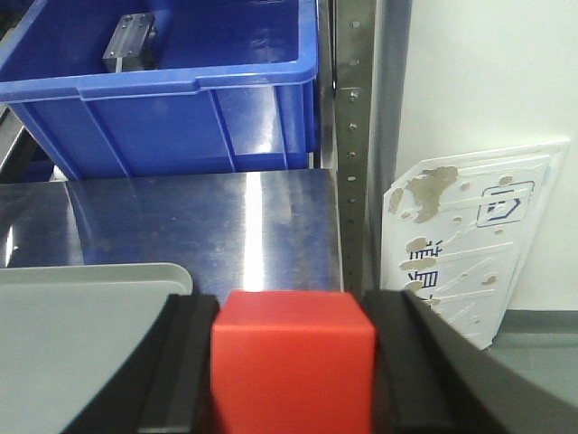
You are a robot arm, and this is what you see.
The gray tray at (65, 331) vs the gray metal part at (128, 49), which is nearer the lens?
The gray tray
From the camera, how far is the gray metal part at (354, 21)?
56.2 centimetres
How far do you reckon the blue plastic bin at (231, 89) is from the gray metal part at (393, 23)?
35.7 centimetres
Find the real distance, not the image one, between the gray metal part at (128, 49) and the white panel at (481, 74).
54.2 centimetres
